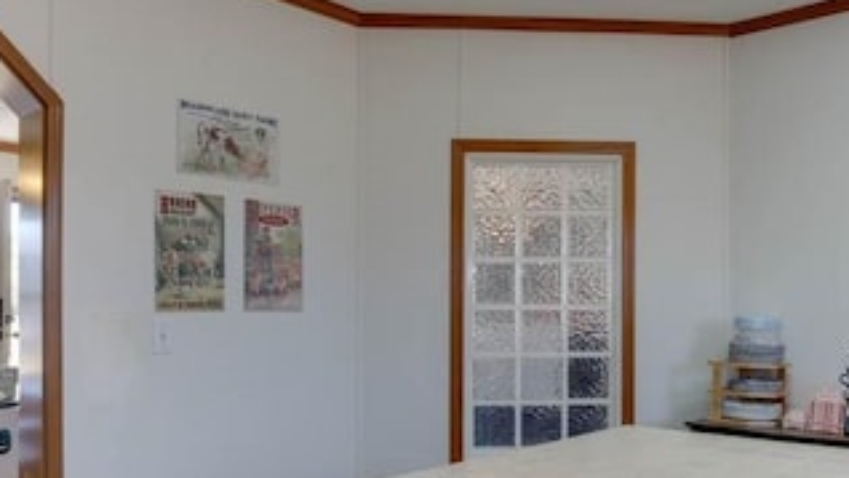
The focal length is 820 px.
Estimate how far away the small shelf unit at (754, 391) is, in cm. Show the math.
Opposite edges: (710, 391), (789, 391)
True size: about 33.4 cm
Size in pixels = 789 - 710 = 79 px
Distance = focal length * true size / size in pixels = 820 * 33.4 / 79 = 346.7 cm
